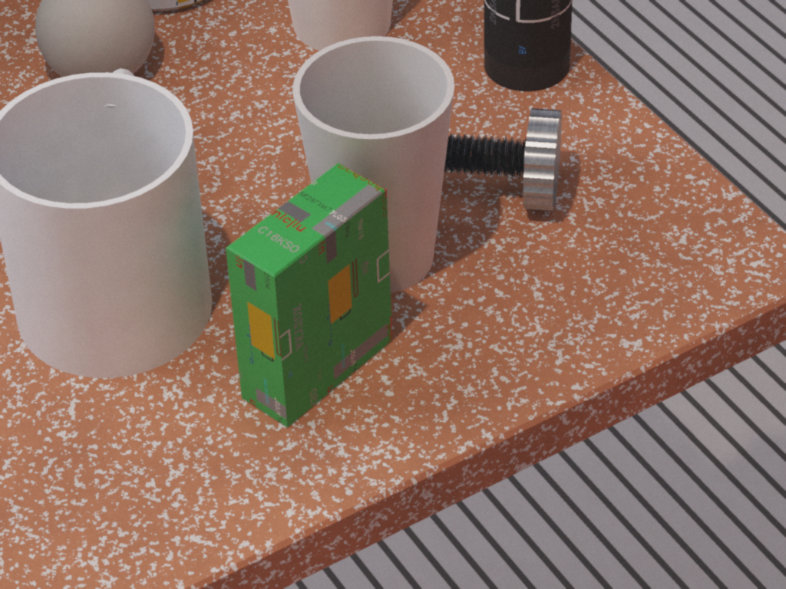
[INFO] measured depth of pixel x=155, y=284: 100 cm
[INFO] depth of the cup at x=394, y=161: 100 cm
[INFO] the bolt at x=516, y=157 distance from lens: 109 cm
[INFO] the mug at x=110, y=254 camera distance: 98 cm
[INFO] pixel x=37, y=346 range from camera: 104 cm
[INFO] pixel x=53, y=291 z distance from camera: 100 cm
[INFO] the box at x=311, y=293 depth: 97 cm
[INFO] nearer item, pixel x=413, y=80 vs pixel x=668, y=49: pixel x=413, y=80
